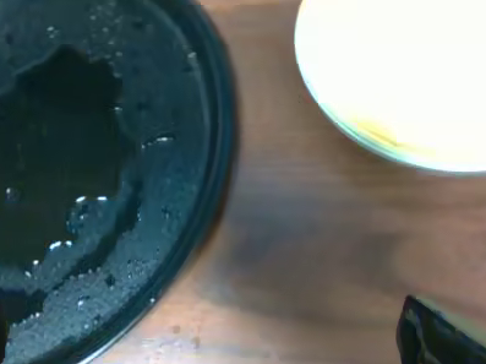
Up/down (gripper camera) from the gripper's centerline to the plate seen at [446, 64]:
Up
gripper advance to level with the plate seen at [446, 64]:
20.4 centimetres
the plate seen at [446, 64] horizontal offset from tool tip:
Right: 16.6 centimetres
